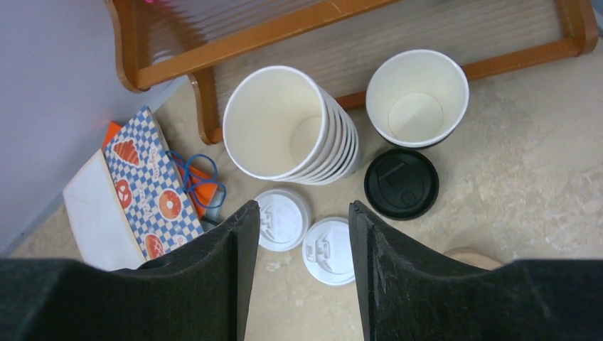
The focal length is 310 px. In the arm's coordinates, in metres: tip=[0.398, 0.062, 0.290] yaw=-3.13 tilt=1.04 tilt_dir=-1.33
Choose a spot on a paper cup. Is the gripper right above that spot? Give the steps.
Paper cup: pixel (417, 91)
Spot straight below the gripper: (383, 207)
Gap right in the image ≈ 0.050 m
Gap up in the image ≈ 0.133 m
Image right, in the arm's axes = (cos(yaw), sin(yaw)) = (cos(-3.13), sin(-3.13)) = (-1.000, -0.012)
Image up, in the arm's axes = (-sin(yaw), cos(yaw)) = (0.012, -1.000)
Move = gap right × image right + gap up × image up = 0.050 × (-1.000, -0.012) + 0.133 × (0.012, -1.000) = (-0.048, -0.134) m
New position = tip + move = (0.398, 0.062) + (-0.048, -0.134) = (0.350, -0.072) m
Length of the move = √((-0.048)² + (-0.134)²) = 0.142 m
Lined up (within 0.02 m)? 0.142 ≥ 0.02, so no
